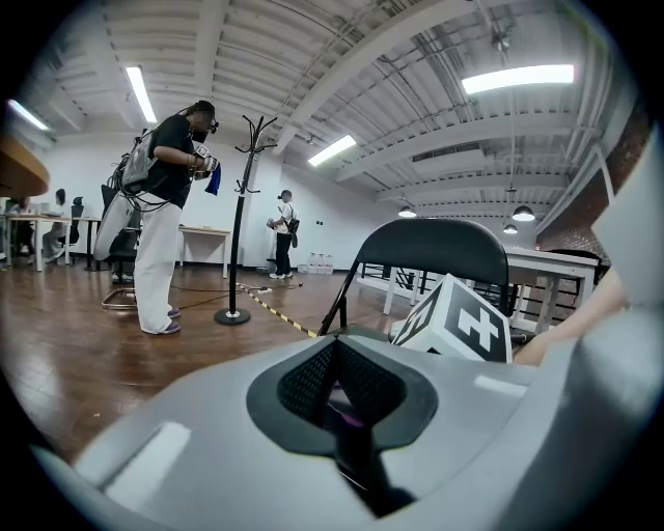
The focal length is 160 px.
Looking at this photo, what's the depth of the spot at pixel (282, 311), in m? 1.456 metres.
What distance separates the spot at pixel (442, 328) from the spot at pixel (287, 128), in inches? Somewhere around 126.7 inches.
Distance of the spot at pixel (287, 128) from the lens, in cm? Maybe 214.2 centimetres.
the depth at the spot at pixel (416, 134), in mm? I'd say 2249 millimetres.
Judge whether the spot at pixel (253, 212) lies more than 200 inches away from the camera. no
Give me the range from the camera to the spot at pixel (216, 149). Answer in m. Depth: 2.359 metres.
